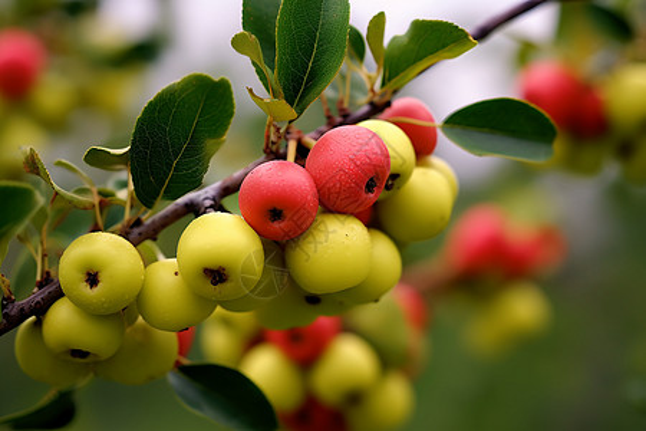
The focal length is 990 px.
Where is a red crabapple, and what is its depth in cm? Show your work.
Position in the image: (349, 168)
Edge pixels: (343, 211), (355, 125)
Apparent span = √((355 - 343)² + (211 - 125)²) = 87 px
Real span ≈ 2.1 cm
Distance = focal length × real span / apparent span = 990 × 2.1 / 87 = 23.9 cm
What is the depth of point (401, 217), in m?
0.258
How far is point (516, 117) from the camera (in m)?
0.270
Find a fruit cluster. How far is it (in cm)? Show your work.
Position in the image: (249, 260)
Edge pixels: (16, 355), (451, 170)
Apparent span = √((451 - 16)² + (355 - 170)²) = 473 px
Real span ≈ 11.3 cm
Distance = focal length × real span / apparent span = 990 × 11.3 / 473 = 23.7 cm
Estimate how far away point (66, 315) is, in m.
0.236
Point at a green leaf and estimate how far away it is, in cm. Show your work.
Position in the image: (180, 137)
Edge pixels: (141, 201), (213, 79)
Apparent span = √((213 - 141)² + (201 - 79)²) = 142 px
Real span ≈ 3.4 cm
Distance = focal length × real span / apparent span = 990 × 3.4 / 142 = 23.7 cm
